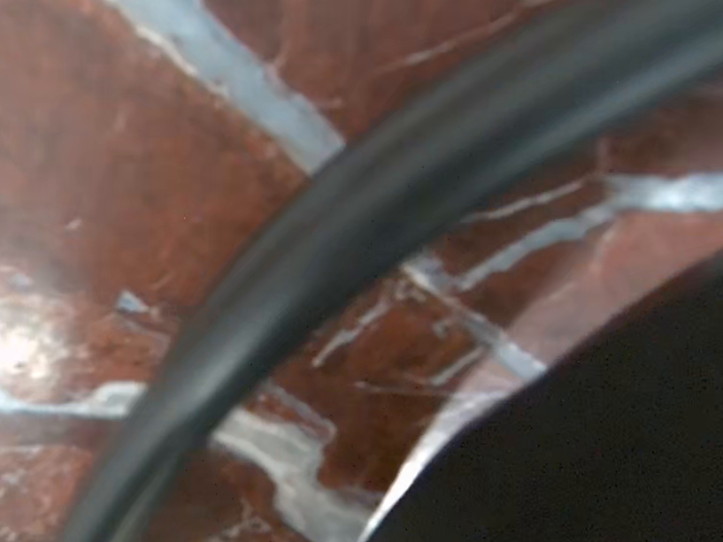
How far away does the spot at (x=681, y=262) sit from the point where this was shot? Answer: It's 8.4 centimetres away.
Can you tell if the spot at (x=233, y=90) is more than 20 centimetres away from the camera? (yes/no) Answer: no
Say which is nearer to the lens: the spot at (x=509, y=311) or the spot at (x=22, y=49). Answer: The spot at (x=22, y=49), it seems.
Please report the distance between the lens and the spot at (x=388, y=87). Answer: I'd say 6.9 centimetres.
depth from camera for the spot at (x=611, y=352) Answer: It's roughly 8.3 centimetres from the lens.
Distance of the spot at (x=87, y=402) from the lens? Answer: 7.1 centimetres from the camera.
I'd like to know the distance between the spot at (x=681, y=262) and the spot at (x=87, y=402). Answer: It's about 7.5 centimetres.
